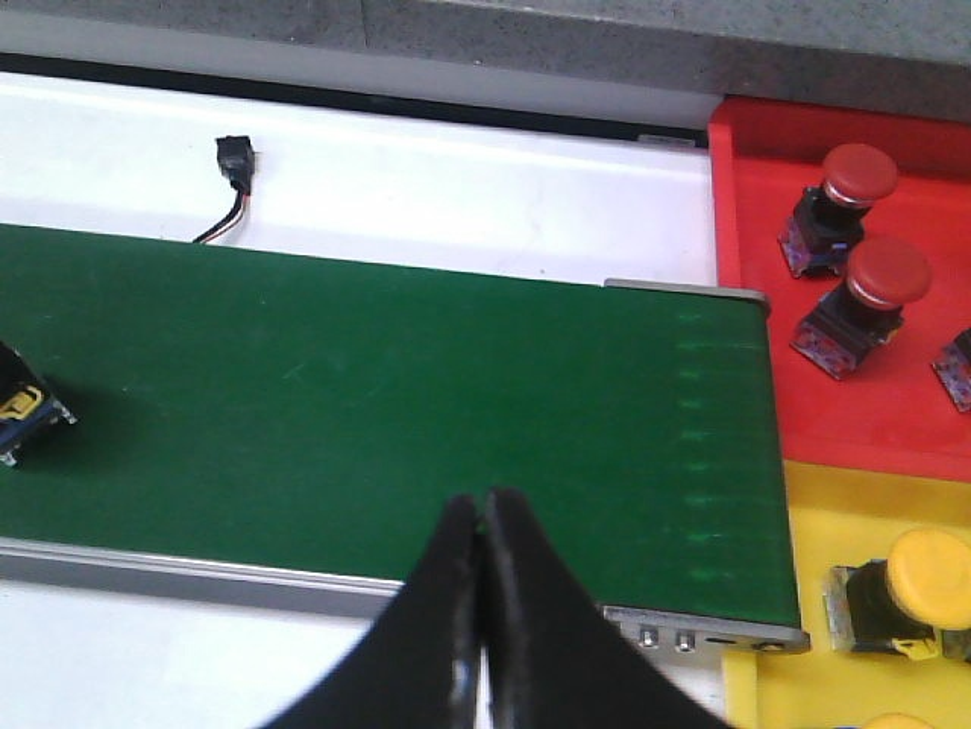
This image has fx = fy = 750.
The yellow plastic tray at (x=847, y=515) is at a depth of 36.9 centimeters.
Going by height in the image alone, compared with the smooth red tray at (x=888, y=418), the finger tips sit lower.
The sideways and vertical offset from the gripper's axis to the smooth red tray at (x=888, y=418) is 21.1 centimeters to the right and 10.4 centimeters down.
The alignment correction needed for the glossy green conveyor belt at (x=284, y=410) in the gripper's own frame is 8.8 centimeters to the left and 6.6 centimeters down.
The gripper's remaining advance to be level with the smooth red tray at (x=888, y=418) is 26.4 centimeters.
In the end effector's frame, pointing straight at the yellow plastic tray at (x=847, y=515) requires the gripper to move down.
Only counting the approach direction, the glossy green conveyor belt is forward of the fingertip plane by 19.0 centimeters.
